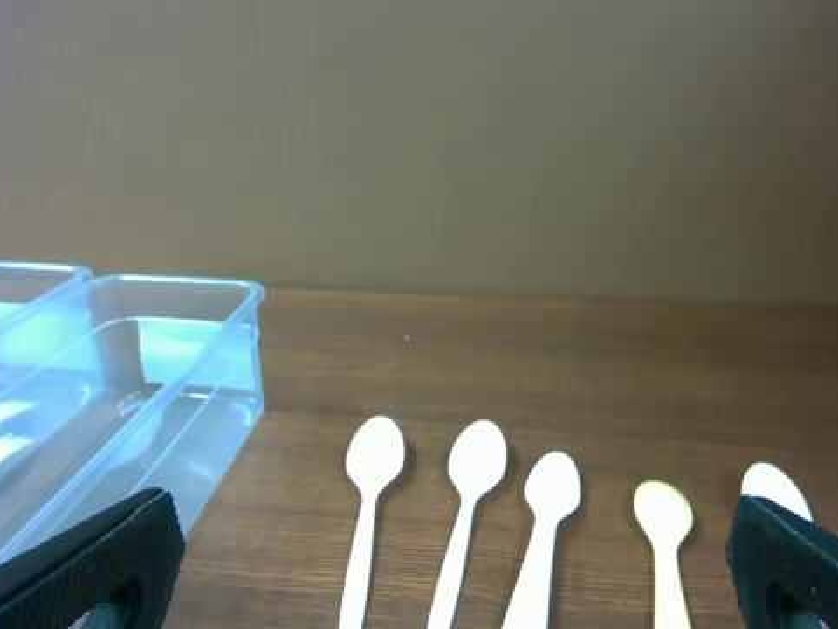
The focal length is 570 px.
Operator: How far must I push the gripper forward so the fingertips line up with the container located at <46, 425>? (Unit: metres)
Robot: The container located at <46, 425> is 0.253 meters ahead.
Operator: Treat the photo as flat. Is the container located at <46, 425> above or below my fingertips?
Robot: The container located at <46, 425> appears above the fingertips in the photo.
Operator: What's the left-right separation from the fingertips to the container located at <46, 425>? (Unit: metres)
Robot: It comes to 0.289 meters to the left.
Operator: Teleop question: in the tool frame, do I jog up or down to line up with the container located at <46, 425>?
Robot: It's down in the gripper's frame.
